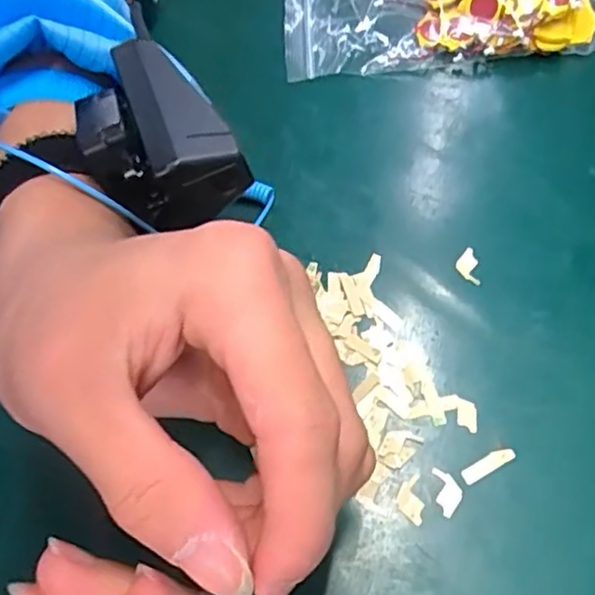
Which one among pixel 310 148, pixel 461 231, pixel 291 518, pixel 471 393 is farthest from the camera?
pixel 310 148

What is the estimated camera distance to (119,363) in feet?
0.540

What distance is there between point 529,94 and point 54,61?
22.5cm

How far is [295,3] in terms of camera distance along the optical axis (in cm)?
35.6

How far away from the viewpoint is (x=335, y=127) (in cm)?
32.5

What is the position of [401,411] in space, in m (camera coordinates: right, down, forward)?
(0.042, 0.045, 0.257)

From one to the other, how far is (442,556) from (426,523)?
1.2 cm

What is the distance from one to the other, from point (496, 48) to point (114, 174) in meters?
0.212

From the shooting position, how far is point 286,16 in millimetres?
354

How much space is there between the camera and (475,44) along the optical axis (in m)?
0.328

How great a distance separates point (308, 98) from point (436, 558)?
22.5 cm

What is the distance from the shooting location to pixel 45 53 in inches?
10.40

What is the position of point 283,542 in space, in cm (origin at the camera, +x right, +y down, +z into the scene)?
(-0.2, 5.5, 15.1)

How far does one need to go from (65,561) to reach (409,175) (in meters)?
0.211

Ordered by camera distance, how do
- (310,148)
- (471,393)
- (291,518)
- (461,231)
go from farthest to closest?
(310,148), (461,231), (471,393), (291,518)

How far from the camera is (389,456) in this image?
247 mm

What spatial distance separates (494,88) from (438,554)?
0.233 m

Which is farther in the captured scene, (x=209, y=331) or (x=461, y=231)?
(x=461, y=231)

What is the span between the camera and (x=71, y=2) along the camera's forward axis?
265 mm

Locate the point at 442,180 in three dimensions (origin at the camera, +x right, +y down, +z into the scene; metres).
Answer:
(0.069, -0.056, 0.302)

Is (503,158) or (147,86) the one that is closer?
(147,86)

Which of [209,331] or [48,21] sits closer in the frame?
[209,331]

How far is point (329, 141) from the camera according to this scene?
0.321m
